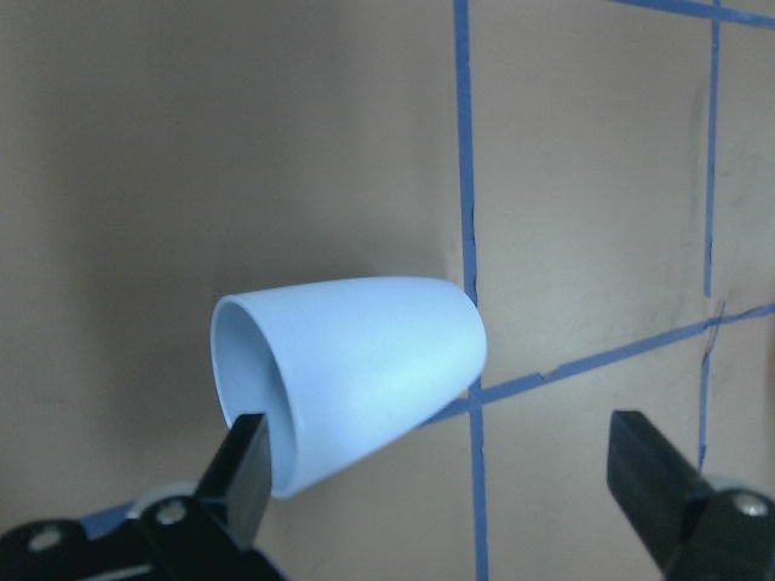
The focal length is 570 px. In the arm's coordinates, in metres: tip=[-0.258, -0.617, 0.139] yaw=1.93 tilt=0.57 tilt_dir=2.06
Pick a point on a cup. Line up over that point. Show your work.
Cup: at (351, 362)
Spot straight below the gripper: (346, 375)
Offset right in the picture ≈ 0.004 m
Offset up in the picture ≈ 0.004 m
Picture right, in the arm's axes = (cos(yaw), sin(yaw)) = (cos(1.93), sin(1.93)) = (-0.352, 0.936)
Picture up, in the arm's axes = (-sin(yaw), cos(yaw)) = (-0.936, -0.352)
Move = offset right × picture right + offset up × picture up = 0.004 × (-0.352, 0.936) + 0.004 × (-0.936, -0.352) = (-0.005, 0.002) m
Target = tip + move = (-0.258, -0.617) + (-0.005, 0.002) = (-0.263, -0.615) m
Length of the move = √((-0.005)² + 0.002²) = 0.005 m
Lined up before the move (within 0.02 m)? 0.005 < 0.02, so yes
